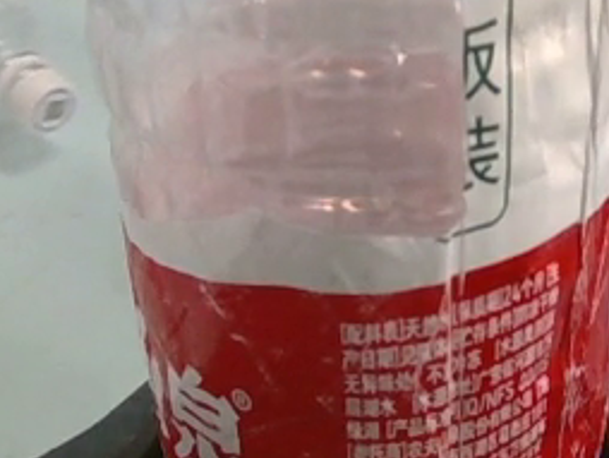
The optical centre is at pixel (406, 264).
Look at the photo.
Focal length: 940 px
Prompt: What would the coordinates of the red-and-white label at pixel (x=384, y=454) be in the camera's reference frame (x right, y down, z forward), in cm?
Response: (-0.2, 1.8, 8.6)

